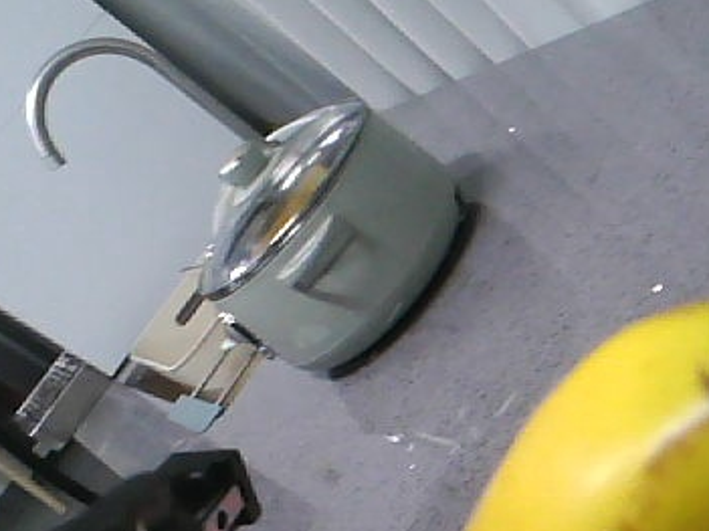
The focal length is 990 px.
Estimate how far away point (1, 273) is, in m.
1.839
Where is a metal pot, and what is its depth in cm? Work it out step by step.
Location: (338, 210)
Edge pixels: (243, 328), (399, 133)
Span in the image = sqrt((399 - 243)^2 + (328 - 133)^2) = 250 px
True span: about 22.6 cm
Distance = focal length * true span / span in the image = 990 * 22.6 / 250 = 89.5 cm
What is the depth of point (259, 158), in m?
1.004
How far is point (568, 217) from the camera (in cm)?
78.6
